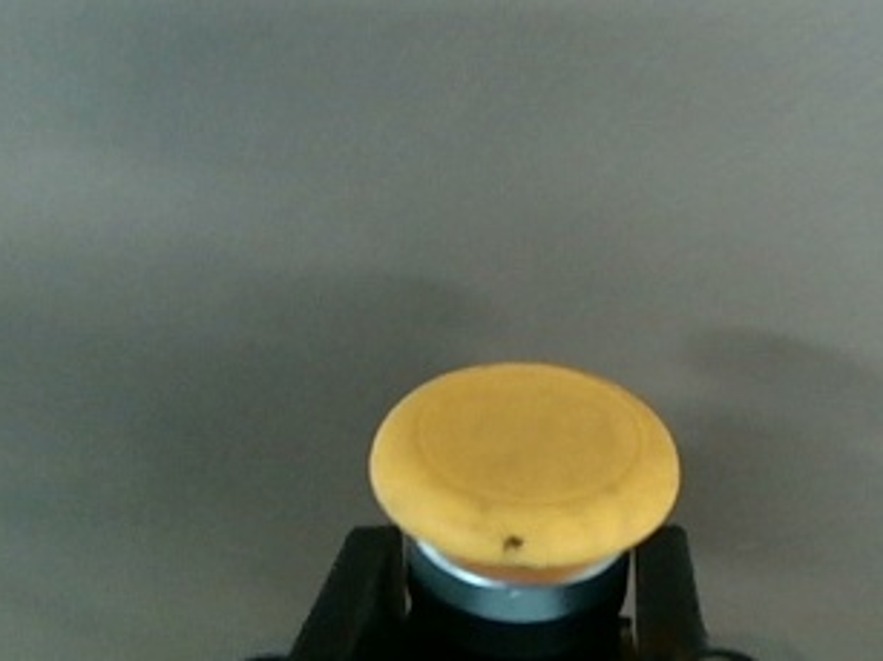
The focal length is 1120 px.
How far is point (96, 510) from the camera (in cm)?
24.3
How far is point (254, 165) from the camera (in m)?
0.221
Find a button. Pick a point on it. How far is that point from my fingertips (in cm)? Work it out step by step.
Where the fingertips would meet: pixel (517, 587), depth ≈ 16.4 cm
Button: pixel (527, 464), depth ≈ 14.0 cm
Forward = object depth - fingertip depth = 14.0 - 16.4 = -2.4 cm
Right of the fingertips ≈ 0.3 cm
Down from the fingertips ≈ -2.4 cm
Straight-line distance = sqrt(forward^2 + right^2 + down^2) = sqrt((-2.4)^2 + 0.3^2 + (-2.4)^2) = 3.4 cm
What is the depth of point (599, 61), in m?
0.205
